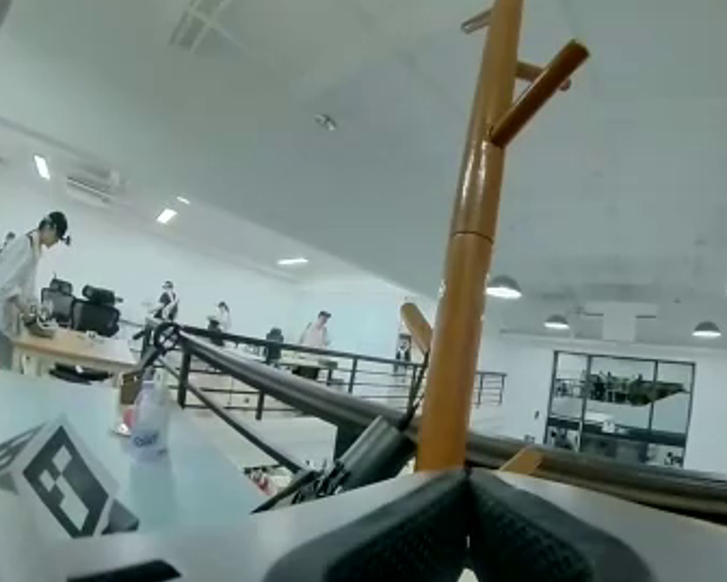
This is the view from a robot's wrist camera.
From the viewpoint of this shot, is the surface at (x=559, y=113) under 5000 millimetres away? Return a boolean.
true
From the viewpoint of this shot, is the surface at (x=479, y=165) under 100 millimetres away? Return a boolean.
false
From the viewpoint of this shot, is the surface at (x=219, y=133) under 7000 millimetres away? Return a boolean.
true
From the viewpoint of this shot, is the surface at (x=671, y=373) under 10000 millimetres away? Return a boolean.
true
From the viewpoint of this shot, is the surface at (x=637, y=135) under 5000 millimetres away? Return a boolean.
true
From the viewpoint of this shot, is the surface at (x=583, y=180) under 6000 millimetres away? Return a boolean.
true
